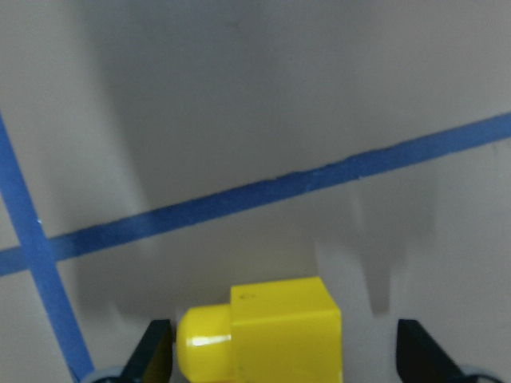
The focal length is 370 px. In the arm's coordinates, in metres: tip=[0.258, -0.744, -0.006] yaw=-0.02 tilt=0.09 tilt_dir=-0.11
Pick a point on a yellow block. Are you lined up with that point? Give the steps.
Yellow block: at (277, 331)
Going straight down, the gripper lands at: (286, 325)
Offset right in the image ≈ -0.008 m
Offset up in the image ≈ 0.014 m
Image right, in the arm's axes = (cos(yaw), sin(yaw)) = (cos(-0.02), sin(-0.02)) = (1.000, -0.020)
Image up, in the arm's axes = (-sin(yaw), cos(yaw)) = (0.020, 1.000)
Move = offset right * image right + offset up * image up = -0.008 * (1.000, -0.020) + 0.014 * (0.020, 1.000) = (-0.008, 0.014) m
Goal = tip + move = (0.258, -0.744) + (-0.008, 0.014) = (0.250, -0.730) m
Distance to move = sqrt((-0.008)^2 + 0.014^2) = 0.016 m
Lined up (within 0.02 m)? 0.016 < 0.02, so yes
